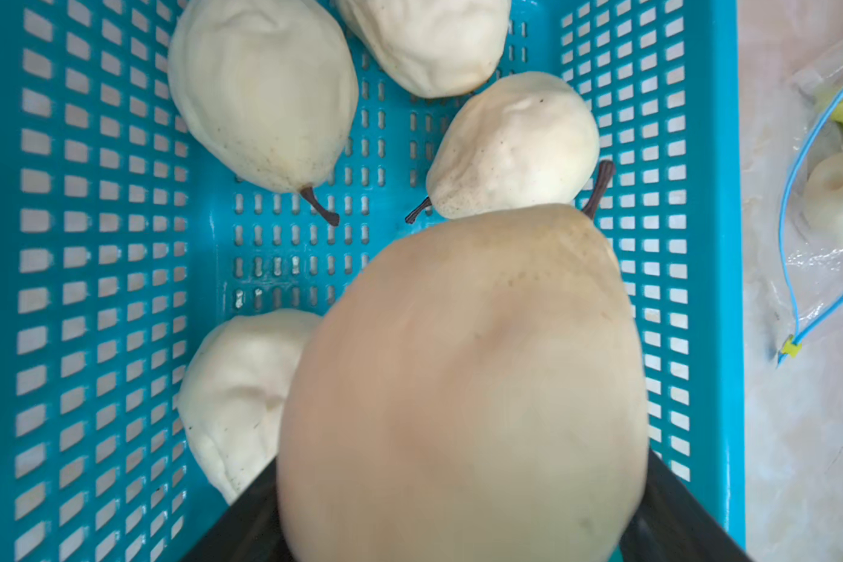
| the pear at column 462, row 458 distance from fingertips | 1.5 inches. |
